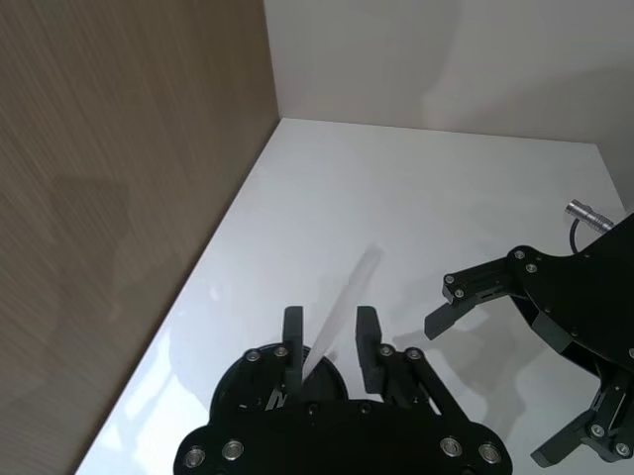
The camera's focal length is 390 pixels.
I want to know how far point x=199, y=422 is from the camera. Approximately 34.1cm.
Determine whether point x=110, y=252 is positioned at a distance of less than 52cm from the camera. Yes.
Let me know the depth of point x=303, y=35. Looks like 56.9cm.
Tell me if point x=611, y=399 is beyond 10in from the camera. No.
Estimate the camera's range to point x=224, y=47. The depth is 46.3cm.
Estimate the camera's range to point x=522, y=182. I'd say 54.4cm.
